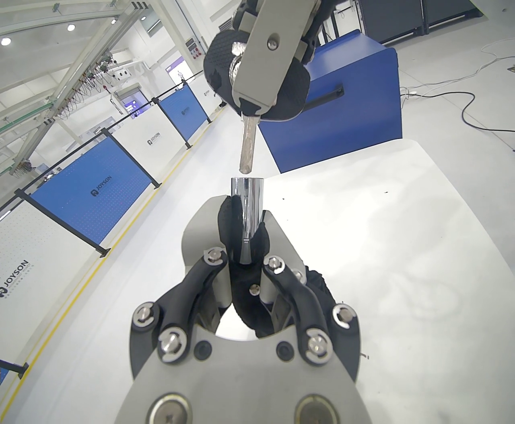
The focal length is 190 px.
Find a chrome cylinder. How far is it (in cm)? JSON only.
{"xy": [246, 190], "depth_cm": 11.0}
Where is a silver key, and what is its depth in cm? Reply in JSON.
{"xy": [251, 123], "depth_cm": 10.0}
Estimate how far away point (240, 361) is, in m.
0.058
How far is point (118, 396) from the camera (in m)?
1.043
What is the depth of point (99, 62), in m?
4.514
